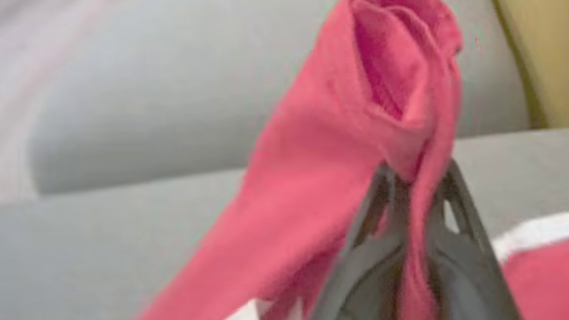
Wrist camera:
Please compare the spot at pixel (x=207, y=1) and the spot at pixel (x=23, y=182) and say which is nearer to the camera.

The spot at pixel (x=207, y=1).

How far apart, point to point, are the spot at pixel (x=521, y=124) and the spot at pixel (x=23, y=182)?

1.013 meters.

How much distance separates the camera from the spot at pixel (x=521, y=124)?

0.493 meters.

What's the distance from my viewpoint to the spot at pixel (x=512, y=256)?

0.242 meters.

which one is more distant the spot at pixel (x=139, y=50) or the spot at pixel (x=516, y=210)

The spot at pixel (x=139, y=50).

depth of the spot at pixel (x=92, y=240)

0.382 meters.

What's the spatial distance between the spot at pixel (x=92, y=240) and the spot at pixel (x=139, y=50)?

0.312 meters.

